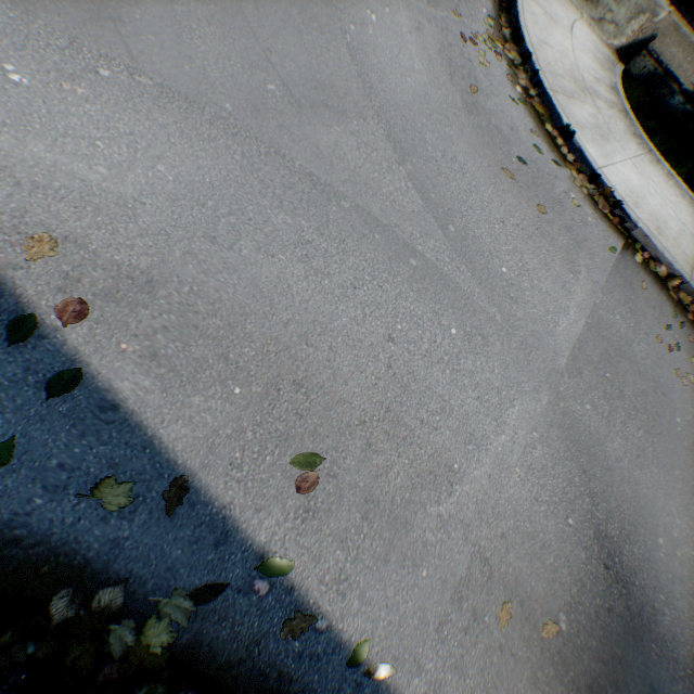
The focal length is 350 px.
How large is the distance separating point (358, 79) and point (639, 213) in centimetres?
498

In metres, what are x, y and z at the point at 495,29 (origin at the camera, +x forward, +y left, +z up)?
(6.27, -2.67, 5.73)

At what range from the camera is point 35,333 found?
2002 mm

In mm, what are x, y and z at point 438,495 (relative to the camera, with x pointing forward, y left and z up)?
(2709, -715, -1156)

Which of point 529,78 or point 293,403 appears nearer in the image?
point 293,403

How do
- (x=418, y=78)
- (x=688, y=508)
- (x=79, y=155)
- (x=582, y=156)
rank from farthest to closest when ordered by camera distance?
1. (x=582, y=156)
2. (x=418, y=78)
3. (x=688, y=508)
4. (x=79, y=155)

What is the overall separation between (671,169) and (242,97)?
8950mm

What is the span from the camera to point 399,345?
9.96 ft

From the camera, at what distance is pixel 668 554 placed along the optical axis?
354 centimetres

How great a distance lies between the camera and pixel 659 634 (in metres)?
3.15

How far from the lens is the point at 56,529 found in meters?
1.77

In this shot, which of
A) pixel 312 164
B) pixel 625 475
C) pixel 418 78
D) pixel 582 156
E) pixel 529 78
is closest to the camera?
pixel 312 164

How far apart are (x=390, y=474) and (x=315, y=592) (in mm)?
897

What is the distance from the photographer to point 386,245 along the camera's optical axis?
11.1ft

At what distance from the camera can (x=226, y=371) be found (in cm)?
237

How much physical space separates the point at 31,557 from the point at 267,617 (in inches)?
48.9

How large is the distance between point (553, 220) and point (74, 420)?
5713 millimetres

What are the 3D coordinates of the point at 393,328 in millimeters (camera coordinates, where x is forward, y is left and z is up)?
(3072, -408, 168)

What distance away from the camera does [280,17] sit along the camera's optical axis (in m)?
3.88

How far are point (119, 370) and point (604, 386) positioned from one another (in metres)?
4.81

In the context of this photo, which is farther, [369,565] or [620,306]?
[620,306]

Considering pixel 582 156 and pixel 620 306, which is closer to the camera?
pixel 620 306

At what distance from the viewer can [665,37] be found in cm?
879
